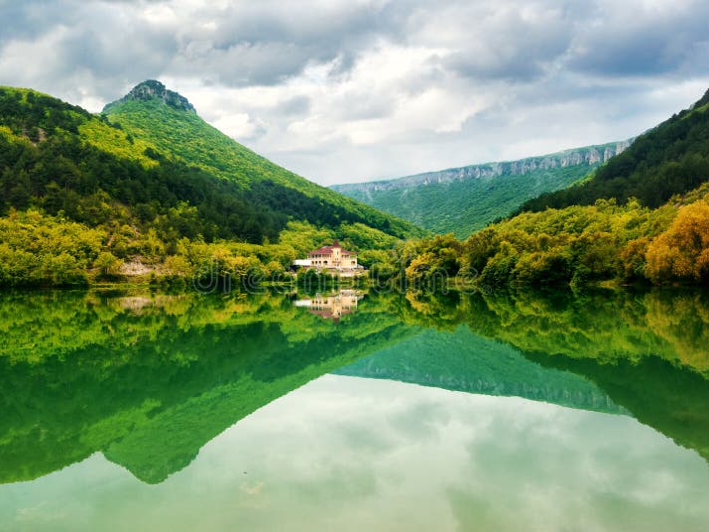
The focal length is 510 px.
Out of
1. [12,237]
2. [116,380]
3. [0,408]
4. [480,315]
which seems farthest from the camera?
[12,237]

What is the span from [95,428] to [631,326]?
2455 centimetres

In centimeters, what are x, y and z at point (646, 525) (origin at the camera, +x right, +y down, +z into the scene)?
(390, 347, 696)

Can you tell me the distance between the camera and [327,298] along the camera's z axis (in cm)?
6743

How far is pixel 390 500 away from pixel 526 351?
14.5 metres

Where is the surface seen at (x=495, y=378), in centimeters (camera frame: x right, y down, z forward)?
(456, 365, 1674)

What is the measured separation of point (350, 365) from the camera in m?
20.7

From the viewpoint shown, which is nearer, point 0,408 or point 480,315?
point 0,408

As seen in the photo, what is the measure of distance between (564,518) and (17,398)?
14.1m

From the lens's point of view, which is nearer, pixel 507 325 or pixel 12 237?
pixel 507 325

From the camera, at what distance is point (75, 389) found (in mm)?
15052

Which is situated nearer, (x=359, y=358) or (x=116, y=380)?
(x=116, y=380)

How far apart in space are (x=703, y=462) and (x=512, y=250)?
208ft

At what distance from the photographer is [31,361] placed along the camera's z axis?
19006 millimetres

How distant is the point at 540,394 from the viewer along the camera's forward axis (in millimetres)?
14419

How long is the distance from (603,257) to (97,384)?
57.7 metres

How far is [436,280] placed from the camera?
7914cm

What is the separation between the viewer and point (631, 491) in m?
8.04

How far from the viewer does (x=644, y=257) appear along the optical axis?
2133 inches

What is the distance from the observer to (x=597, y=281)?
61.6m

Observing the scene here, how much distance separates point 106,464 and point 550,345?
17.8 meters

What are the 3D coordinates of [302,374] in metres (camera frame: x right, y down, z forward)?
(-1.87, 3.94, 18.55)

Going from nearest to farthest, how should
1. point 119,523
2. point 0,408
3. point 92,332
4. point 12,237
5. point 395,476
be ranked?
point 119,523, point 395,476, point 0,408, point 92,332, point 12,237
